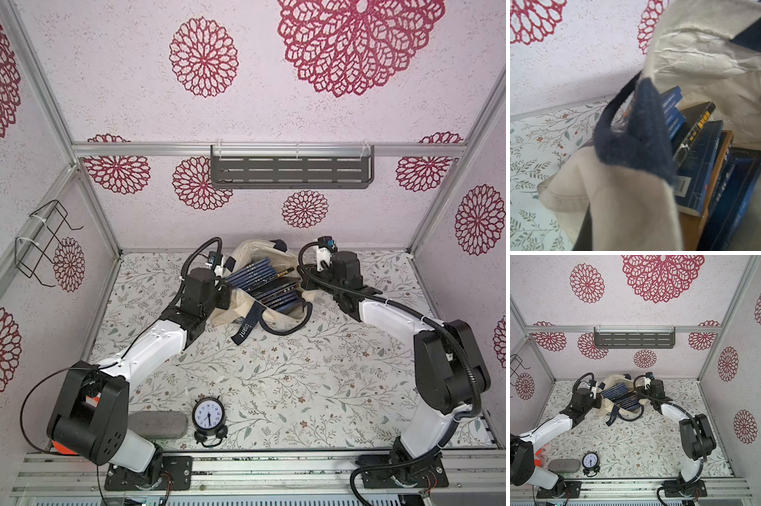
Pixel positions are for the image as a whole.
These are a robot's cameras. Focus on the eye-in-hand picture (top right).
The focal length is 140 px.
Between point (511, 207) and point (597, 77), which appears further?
point (597, 77)

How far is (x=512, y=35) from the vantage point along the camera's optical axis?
10.13 inches

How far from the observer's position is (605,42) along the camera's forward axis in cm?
35.7

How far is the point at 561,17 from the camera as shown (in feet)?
0.914

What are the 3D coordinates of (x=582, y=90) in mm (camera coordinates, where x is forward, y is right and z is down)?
(431, -173, -107)

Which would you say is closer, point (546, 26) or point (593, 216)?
point (593, 216)

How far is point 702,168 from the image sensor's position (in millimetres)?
176

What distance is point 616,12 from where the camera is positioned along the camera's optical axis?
1.053 ft

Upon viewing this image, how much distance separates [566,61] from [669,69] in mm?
296

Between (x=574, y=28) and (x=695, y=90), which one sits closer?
(x=695, y=90)

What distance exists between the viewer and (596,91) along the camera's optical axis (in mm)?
453

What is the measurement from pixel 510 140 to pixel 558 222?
0.819 feet

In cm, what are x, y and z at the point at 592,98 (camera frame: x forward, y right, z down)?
(43.8, -14.3, -8.3)

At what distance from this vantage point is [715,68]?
0.194m

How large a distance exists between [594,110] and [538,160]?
19.4 centimetres

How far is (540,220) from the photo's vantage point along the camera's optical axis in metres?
0.235

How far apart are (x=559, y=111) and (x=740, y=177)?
416 mm
